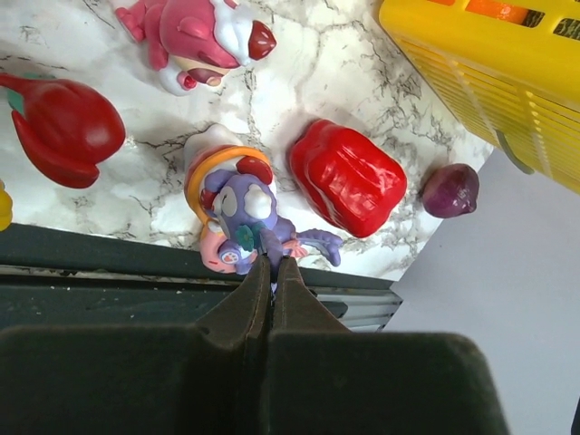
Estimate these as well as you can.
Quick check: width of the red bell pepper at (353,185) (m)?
About 0.088 meters.
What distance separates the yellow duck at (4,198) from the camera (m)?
About 0.123 meters.
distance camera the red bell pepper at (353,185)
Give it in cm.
About 24.8 centimeters.
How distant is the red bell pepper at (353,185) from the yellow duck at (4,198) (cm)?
About 19.1 centimeters.
